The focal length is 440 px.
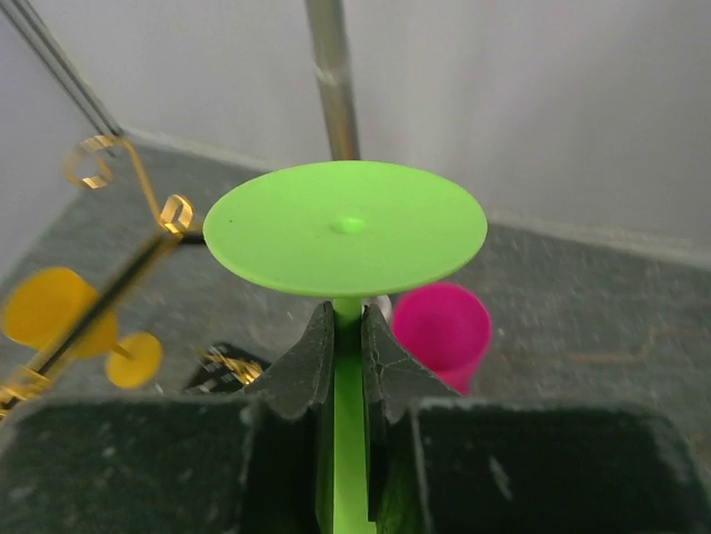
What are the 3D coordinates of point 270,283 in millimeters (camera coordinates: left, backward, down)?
(17, -87, 3)

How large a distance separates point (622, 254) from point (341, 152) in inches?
17.67

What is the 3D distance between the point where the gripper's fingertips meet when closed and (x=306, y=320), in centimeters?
42.7

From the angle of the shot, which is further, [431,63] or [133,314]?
[133,314]

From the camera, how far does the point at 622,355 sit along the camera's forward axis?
495 millimetres

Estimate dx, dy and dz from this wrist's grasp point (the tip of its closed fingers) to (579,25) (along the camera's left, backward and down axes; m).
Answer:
(-0.194, -0.219, -0.226)

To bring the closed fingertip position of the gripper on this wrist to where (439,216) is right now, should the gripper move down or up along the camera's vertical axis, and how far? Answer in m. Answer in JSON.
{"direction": "up", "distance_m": 0.030}

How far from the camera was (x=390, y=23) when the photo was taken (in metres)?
0.433

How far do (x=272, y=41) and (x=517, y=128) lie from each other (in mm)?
302

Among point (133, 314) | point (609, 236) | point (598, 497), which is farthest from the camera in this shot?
point (133, 314)

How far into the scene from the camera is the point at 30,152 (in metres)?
0.735

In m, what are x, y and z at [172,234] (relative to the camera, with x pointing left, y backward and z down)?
(0.132, -0.314, -0.025)

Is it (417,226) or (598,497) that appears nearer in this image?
(598,497)

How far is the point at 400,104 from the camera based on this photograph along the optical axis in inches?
20.06

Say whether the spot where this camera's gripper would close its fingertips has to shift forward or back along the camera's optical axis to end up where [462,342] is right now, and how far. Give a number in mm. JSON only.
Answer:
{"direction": "forward", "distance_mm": 273}

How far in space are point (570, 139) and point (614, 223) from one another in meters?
0.156

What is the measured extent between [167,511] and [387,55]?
1.637 ft

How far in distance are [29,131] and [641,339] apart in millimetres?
967

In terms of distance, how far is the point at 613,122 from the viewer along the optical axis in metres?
0.434

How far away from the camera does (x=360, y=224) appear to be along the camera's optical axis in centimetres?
10.9

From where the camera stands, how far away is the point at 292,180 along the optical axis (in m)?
0.130

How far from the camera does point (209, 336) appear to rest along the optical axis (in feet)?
1.882

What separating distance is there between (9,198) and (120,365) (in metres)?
0.402

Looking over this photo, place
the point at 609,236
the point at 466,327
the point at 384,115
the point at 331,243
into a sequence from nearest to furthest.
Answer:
the point at 331,243
the point at 466,327
the point at 384,115
the point at 609,236

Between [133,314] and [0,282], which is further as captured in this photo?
[0,282]

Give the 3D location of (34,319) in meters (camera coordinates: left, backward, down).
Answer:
(0.336, -0.451, 0.054)

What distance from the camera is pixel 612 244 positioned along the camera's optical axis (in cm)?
56.9
